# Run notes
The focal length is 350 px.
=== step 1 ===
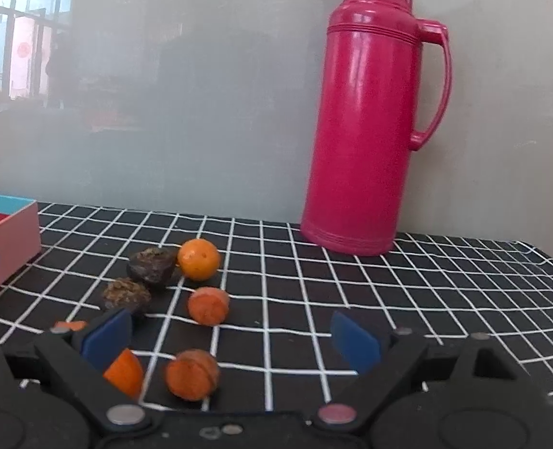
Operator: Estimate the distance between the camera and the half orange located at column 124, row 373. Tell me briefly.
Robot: Somewhere near 6.4 inches.
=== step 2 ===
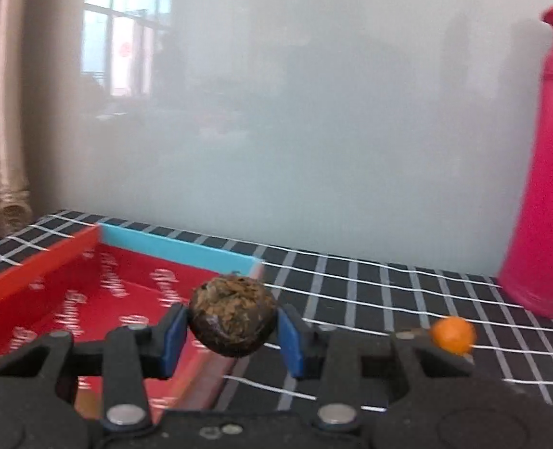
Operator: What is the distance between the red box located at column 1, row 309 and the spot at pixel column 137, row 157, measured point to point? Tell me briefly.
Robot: roughly 13.3 inches
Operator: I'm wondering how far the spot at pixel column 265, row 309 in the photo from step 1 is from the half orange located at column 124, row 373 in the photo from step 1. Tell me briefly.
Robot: Estimated: 6.0 inches.
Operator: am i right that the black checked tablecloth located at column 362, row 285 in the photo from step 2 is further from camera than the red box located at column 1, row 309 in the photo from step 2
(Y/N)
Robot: Y
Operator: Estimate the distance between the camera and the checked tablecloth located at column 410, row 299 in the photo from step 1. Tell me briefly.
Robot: I'd say 13.7 inches.
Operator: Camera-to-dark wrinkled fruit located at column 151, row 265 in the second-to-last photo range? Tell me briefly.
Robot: It's roughly 11.7 inches from the lens.
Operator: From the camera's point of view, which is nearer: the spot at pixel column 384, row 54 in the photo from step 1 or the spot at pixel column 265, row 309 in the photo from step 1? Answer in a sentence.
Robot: The spot at pixel column 265, row 309 in the photo from step 1 is closer.
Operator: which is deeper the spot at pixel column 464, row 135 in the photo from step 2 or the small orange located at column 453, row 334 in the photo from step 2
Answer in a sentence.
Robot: The farther one is the spot at pixel column 464, row 135 in the photo from step 2.
